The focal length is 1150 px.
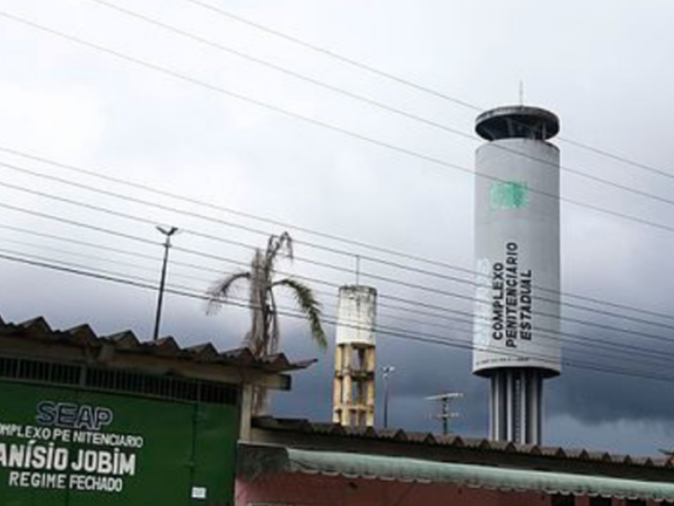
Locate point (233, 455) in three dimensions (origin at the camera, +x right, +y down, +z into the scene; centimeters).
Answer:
(-214, 423, 2419)

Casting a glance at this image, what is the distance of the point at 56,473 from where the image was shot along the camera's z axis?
2174 cm

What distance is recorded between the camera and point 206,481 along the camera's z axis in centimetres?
2369

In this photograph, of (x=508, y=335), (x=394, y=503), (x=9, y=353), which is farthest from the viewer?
(x=508, y=335)

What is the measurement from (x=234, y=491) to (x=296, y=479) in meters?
1.44

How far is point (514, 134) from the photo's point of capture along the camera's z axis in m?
59.3

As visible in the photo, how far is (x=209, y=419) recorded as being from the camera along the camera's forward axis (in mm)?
23897

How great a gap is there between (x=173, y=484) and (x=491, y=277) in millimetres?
32757

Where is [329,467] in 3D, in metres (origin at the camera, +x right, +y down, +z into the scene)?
(-0.14, 4.42, 23.68)

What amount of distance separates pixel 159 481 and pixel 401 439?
20.3ft

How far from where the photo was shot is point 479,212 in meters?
55.3

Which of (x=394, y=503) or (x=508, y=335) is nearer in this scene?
(x=394, y=503)

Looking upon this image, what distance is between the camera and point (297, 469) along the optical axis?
23.4m

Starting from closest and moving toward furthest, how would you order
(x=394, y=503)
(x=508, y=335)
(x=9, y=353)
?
(x=9, y=353)
(x=394, y=503)
(x=508, y=335)

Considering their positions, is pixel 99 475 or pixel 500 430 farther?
pixel 500 430

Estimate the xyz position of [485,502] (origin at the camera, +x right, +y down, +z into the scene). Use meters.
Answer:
(3.68, 6.17, 28.14)

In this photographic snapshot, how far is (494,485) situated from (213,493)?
655 centimetres

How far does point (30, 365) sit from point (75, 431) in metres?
1.50

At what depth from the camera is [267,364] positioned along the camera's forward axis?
2438 centimetres

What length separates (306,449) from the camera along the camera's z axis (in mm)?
24823

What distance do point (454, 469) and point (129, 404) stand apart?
7.57 metres

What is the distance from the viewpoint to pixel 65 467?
2187 cm
